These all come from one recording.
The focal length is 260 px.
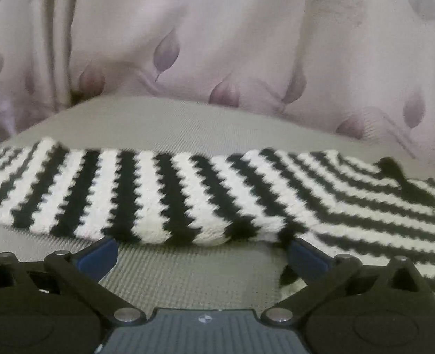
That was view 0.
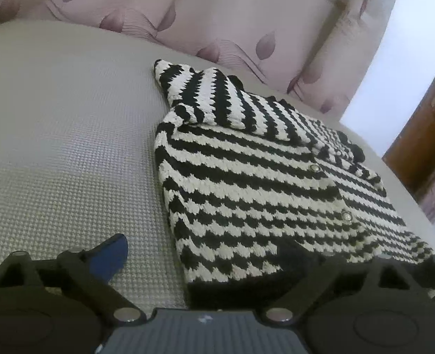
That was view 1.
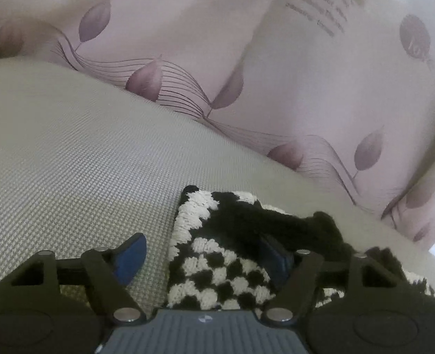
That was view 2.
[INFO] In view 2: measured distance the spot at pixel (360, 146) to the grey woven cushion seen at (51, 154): 18 in
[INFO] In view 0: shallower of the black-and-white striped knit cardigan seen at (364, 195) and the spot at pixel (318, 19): The black-and-white striped knit cardigan seen at (364, 195)
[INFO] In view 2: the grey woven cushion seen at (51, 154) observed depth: 7 in
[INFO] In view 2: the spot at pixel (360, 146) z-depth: 16 in
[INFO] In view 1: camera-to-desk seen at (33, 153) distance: 7 in
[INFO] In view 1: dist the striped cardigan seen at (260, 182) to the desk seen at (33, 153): 9 in
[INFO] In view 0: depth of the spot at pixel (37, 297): 2 in
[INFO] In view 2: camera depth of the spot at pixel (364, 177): 17 in
